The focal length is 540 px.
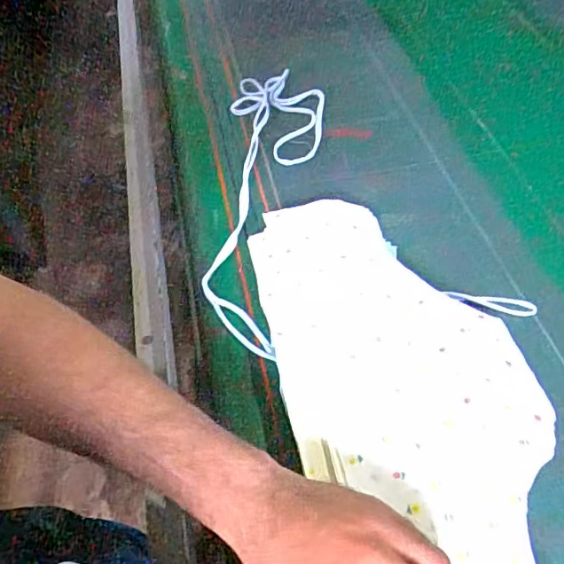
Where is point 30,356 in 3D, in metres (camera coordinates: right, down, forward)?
(-0.159, 0.047, 0.341)

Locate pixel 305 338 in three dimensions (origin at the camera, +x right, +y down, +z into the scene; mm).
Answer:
(21, 51, 493)

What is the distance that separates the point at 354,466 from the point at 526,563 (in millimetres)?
132

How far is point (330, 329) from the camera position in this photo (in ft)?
1.62

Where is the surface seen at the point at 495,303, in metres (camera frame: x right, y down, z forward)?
(0.229, 0.023, 0.579)

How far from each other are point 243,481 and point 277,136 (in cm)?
56.1

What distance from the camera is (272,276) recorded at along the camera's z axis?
21.45 inches

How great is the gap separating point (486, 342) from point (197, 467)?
0.28m

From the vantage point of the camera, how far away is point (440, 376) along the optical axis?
46.5 cm

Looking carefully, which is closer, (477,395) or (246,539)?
(246,539)

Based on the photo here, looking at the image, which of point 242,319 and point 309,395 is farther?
point 242,319

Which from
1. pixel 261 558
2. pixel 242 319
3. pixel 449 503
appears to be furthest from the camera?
pixel 242 319

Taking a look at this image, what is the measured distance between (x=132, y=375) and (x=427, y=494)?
235 mm

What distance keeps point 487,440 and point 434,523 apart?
84 mm

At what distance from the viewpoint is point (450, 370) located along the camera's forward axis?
1.538 ft

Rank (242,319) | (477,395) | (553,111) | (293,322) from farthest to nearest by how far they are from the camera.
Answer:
(553,111), (242,319), (293,322), (477,395)

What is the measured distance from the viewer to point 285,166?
74.3 cm

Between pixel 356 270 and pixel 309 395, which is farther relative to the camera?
pixel 356 270

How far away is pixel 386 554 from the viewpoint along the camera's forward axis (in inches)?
12.53

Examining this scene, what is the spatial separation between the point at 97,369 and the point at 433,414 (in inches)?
10.46

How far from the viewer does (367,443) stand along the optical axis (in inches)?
16.96

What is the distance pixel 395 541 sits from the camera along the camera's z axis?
1.066ft

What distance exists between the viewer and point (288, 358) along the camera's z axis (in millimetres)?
487
